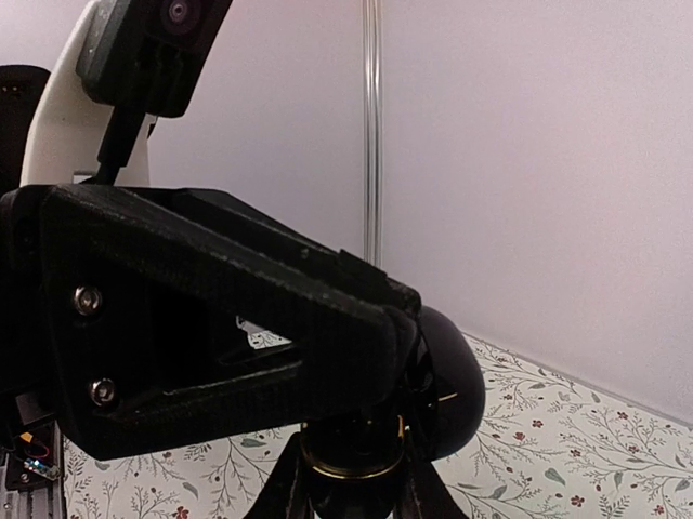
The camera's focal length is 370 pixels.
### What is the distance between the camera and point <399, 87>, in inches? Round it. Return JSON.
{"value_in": 30}

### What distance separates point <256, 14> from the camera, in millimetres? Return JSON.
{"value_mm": 612}

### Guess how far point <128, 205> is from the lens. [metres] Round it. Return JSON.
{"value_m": 0.06}

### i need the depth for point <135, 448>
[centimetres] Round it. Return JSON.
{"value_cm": 6}

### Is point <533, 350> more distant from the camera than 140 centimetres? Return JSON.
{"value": false}

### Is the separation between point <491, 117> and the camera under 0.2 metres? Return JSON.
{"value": false}

